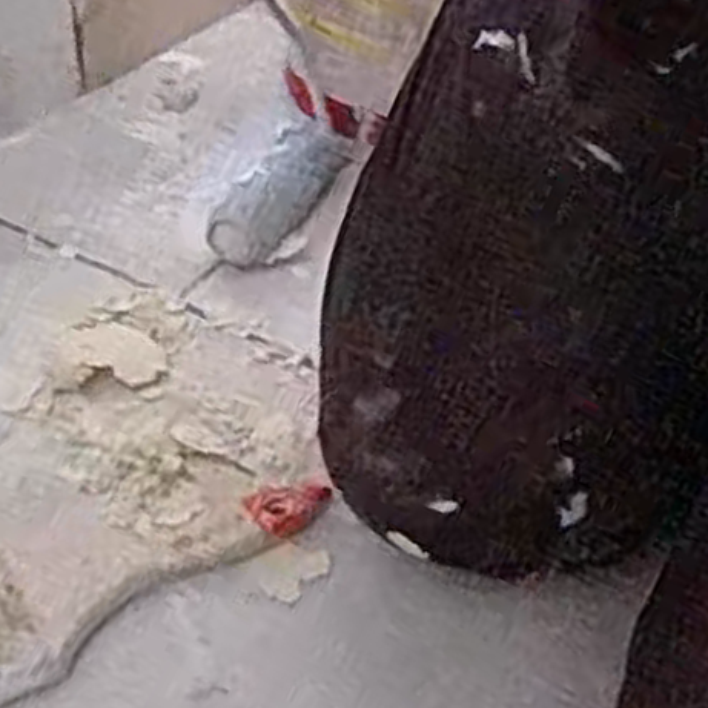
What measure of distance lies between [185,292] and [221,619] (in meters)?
0.203

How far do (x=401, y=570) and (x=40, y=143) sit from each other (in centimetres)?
38.6

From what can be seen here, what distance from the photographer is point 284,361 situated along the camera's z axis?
549mm

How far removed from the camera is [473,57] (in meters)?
0.394

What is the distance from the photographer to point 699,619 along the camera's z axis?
33.5 cm

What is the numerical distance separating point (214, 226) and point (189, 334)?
0.072m

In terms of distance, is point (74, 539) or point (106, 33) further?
point (106, 33)

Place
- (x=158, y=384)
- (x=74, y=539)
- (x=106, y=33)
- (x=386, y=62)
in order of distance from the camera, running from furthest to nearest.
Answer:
(x=106, y=33)
(x=386, y=62)
(x=158, y=384)
(x=74, y=539)

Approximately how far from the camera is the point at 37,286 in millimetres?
583

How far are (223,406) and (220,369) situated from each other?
2.5cm

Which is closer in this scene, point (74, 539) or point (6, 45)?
point (74, 539)

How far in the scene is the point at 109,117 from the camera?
717 millimetres

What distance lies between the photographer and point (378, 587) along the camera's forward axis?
1.472 feet

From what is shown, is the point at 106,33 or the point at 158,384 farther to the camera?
the point at 106,33

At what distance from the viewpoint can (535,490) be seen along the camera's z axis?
390mm

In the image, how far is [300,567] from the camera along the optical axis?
0.452 m

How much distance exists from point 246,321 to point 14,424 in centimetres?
12.3

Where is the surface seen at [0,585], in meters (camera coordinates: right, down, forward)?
(-0.130, 0.085, 0.425)

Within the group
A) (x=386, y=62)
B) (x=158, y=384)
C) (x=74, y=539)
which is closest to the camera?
(x=74, y=539)

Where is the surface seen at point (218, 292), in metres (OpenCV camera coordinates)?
(-0.068, -0.031, 0.587)

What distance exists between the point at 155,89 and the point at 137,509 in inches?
14.00

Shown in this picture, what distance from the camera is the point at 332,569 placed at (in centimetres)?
45.3

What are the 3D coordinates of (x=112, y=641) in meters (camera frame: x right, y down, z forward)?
(-0.088, 0.105, 0.421)
